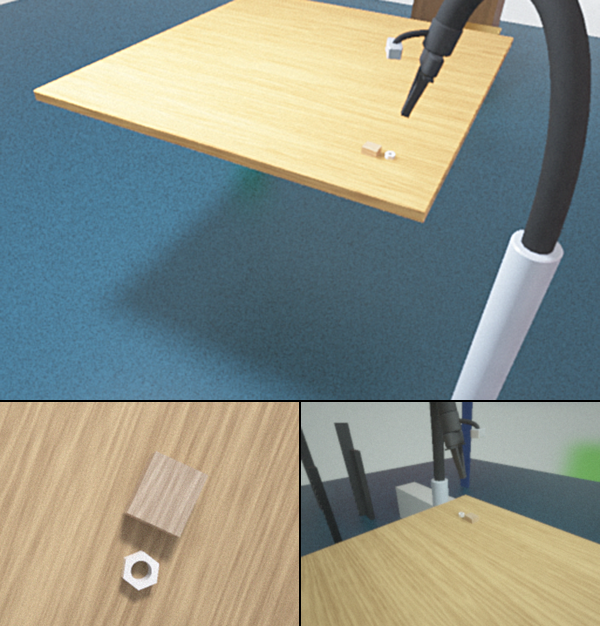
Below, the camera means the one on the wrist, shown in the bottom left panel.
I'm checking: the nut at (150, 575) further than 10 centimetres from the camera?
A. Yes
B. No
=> A
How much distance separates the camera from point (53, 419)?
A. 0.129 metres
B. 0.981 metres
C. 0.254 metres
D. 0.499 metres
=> C
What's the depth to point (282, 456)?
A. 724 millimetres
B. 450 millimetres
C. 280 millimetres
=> C
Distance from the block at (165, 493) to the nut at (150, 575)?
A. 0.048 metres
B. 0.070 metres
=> A
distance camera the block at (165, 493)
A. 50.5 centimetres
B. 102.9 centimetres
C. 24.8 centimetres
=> C
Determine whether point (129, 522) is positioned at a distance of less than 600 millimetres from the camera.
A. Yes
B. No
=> A
